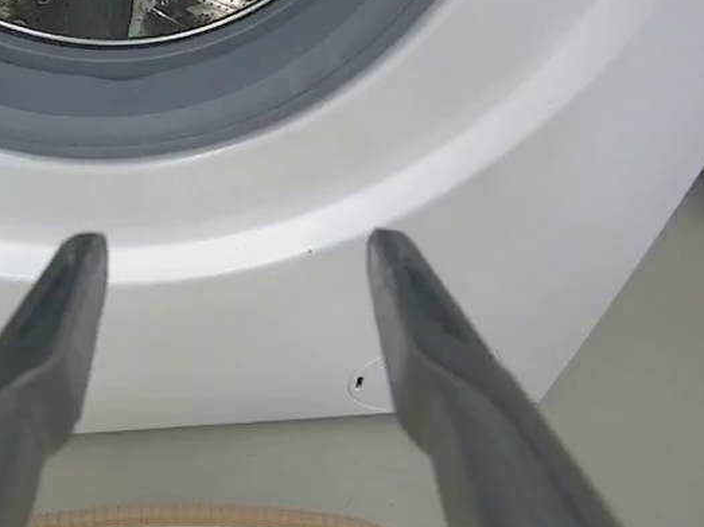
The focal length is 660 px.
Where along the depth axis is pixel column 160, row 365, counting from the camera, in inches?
17.6
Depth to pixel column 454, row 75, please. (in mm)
321
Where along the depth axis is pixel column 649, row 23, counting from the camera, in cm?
29.2
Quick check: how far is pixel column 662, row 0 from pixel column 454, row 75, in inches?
3.5
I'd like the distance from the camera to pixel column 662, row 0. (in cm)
28.4
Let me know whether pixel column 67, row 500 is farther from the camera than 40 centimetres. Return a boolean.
True
